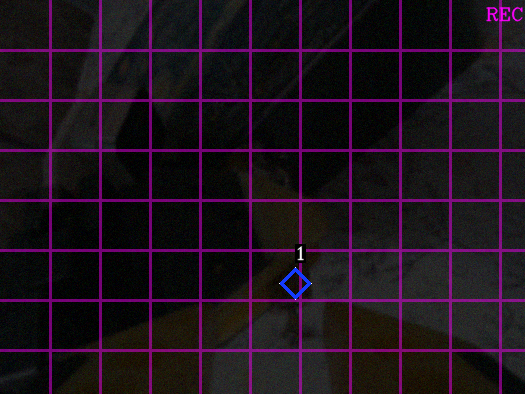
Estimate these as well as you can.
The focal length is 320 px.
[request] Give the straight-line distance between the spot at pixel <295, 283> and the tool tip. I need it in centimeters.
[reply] The distance from the fingertips to the spot at pixel <295, 283> is 2.7 centimeters.
